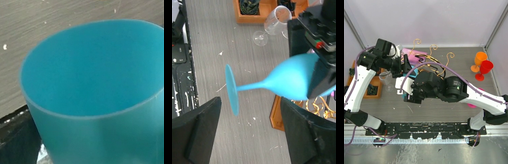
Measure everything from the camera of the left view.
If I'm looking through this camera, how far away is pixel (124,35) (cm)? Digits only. 15.1
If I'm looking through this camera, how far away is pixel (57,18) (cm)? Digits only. 46.6
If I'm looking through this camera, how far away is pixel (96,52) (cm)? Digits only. 16.0
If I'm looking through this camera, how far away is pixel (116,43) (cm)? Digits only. 15.6
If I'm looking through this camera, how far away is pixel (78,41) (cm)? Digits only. 15.6
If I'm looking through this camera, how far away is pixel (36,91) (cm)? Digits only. 13.4
